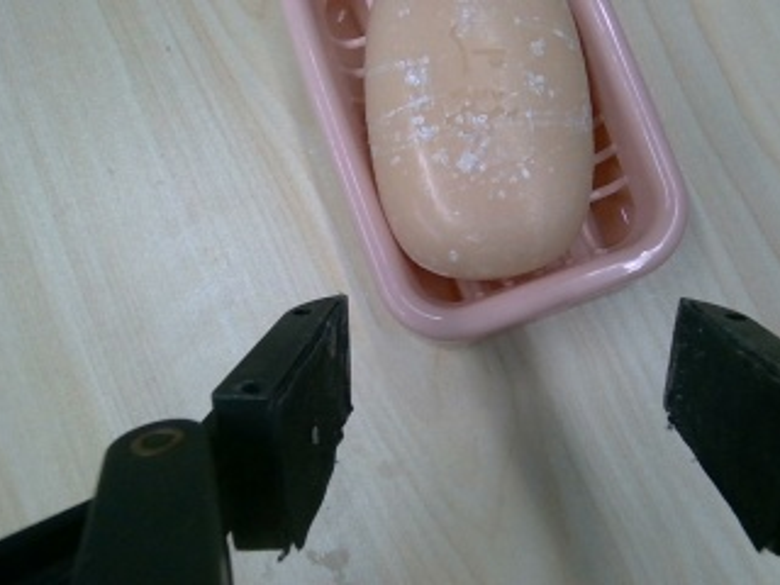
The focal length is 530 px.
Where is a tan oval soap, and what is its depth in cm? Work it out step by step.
Position in the image: (478, 93)
Edges: (371, 140), (591, 140)
Size in the image = 591 - 371 = 220 px
Real size: about 5.5 cm
Distance from the camera = focal length * real size / size in the image = 530 * 5.5 / 220 = 13.2 cm
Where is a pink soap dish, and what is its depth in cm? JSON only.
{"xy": [452, 310], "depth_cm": 13.4}
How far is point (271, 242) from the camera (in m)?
0.171
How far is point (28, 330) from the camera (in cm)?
16.9
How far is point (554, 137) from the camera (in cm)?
12.9
